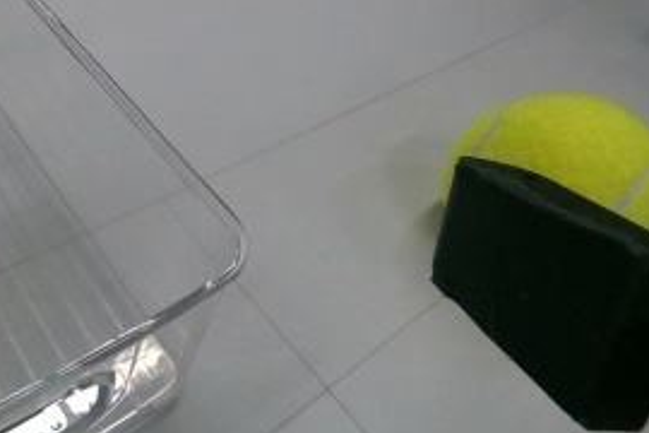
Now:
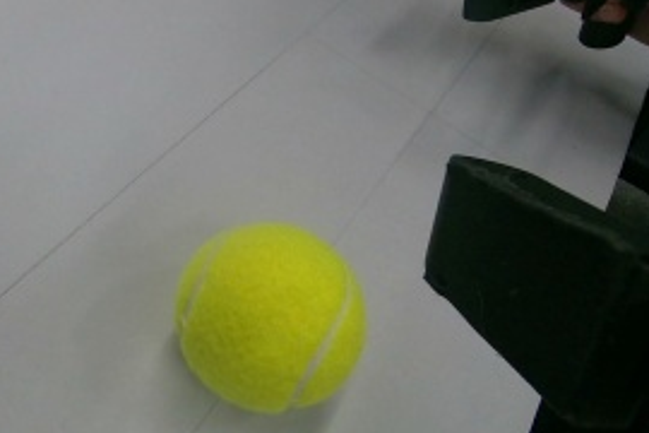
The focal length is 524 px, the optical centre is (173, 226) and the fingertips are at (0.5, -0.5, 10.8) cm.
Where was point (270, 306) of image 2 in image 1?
[583, 138]
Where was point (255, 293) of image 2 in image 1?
[567, 127]
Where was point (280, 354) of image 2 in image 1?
[591, 184]
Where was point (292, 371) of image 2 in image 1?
[603, 201]
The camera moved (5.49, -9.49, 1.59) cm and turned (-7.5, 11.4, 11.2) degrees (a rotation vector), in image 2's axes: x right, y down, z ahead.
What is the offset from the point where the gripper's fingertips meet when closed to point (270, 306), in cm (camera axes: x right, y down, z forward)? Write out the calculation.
In image 1: (583, 138)
Lens distortion: small
Corrected for the turn = (583, 138) rotated by (7.5, -11.4, -11.2) degrees = (420, 18)
Disparity in y = 18 - 306 = -288 px
Pixels from centre = 18 - 226 = -208 px
Depth = (focal length × move down - pixels from centre × move ahead) / disparity = (524 × (-9.49) - (-208) × 1.59) / (-288) = (-4972.76 - (-330.72)) / (-288) = -4642.04 / (-288) = 16.1 cm
Right of the camera = (x - centre x) × depth / focal length = (270 - 173) × 16.1 / 524 = 3.0 cm
Down from the camera = (y - centre y) × depth / focal length = (306 - 226) × 16.1 / 524 = 2.5 cm
Offset = (right, down, depth) - fingertips = (3.0, 2.5, 16.1) - (0.5, -0.5, 10.8) = (2.5, 3.0, 5.3) cm
Is that point where the fingertips would close? no
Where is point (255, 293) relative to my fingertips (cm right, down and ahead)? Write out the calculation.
In image 1: (567, 127)
Lens distortion: small
Corrected for the turn = (567, 127) rotated by (7.5, -11.4, -11.2) degrees = (406, 9)
Disparity in y = 9 - 293 = -284 px
Pixels from centre = 9 - 226 = -217 px
Depth = (focal length × move down - pixels from centre × move ahead) / disparity = (524 × (-9.49) - (-217) × 1.59) / (-284) = (-4972.76 - (-345.03)) / (-284) = -4627.73 / (-284) = 16.3 cm
Right of the camera = (x - centre x) × depth / focal length = (255 - 173) × 16.3 / 524 = 2.6 cm
Down from the camera = (y - centre y) × depth / focal length = (293 - 226) × 16.3 / 524 = 2.1 cm
Offset = (right, down, depth) - fingertips = (2.6, 2.1, 16.3) - (0.5, -0.5, 10.8) = (2.1, 2.6, 5.5) cm
Is that point where the fingertips would close? no
